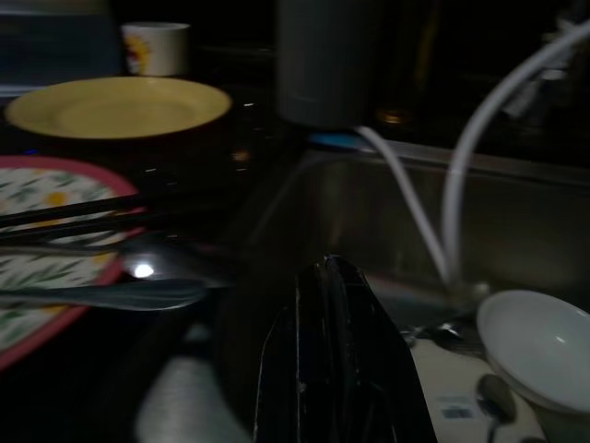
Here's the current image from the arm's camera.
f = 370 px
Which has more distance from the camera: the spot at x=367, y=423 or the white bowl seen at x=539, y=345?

white bowl seen at x=539, y=345

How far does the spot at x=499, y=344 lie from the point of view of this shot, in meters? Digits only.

0.397

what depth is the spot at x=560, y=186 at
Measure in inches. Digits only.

15.0

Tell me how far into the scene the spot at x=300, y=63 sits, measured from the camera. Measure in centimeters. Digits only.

38.8

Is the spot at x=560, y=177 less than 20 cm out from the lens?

nope

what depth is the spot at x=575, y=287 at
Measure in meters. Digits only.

0.407

